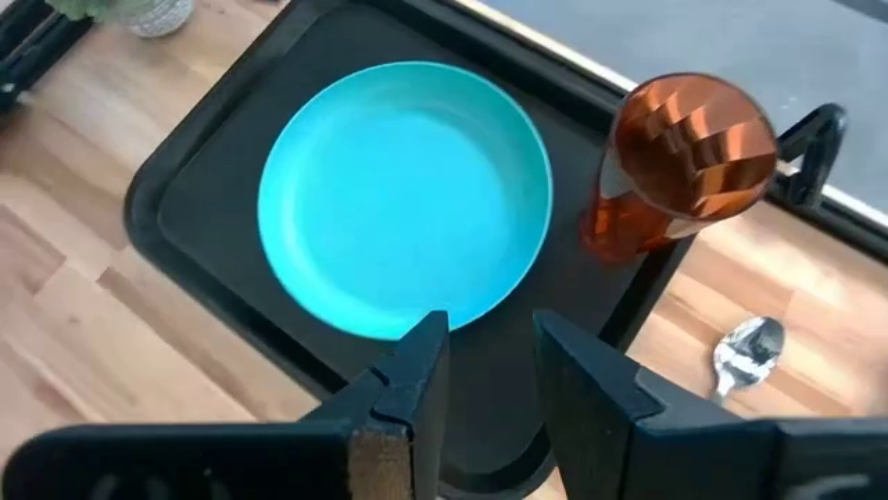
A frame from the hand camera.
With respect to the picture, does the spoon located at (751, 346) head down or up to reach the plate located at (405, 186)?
up

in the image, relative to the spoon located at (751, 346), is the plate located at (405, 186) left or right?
left

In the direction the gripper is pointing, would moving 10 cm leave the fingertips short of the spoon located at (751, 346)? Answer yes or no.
Yes

